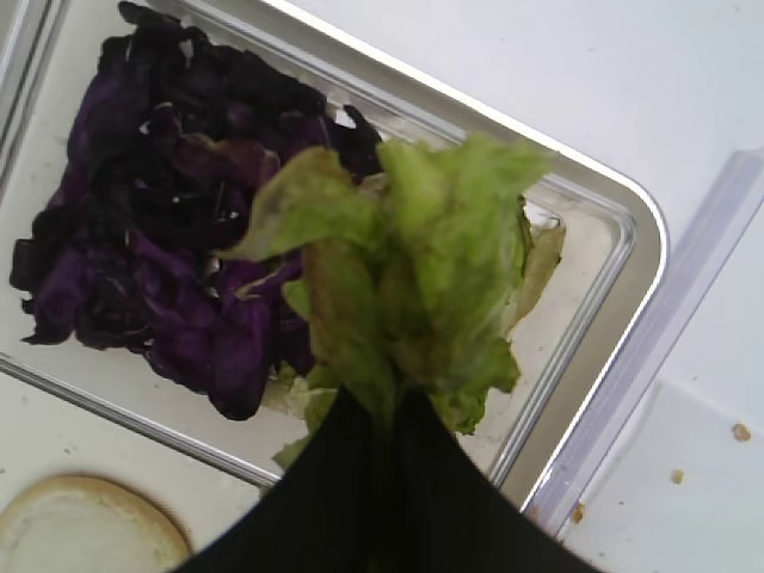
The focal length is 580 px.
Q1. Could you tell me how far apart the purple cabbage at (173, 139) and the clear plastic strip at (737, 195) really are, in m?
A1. 0.211 metres

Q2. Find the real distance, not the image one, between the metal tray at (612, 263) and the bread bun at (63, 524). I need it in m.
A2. 0.248 metres

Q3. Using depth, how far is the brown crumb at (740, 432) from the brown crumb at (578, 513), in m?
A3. 0.075 metres

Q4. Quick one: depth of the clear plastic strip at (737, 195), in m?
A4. 0.227 metres

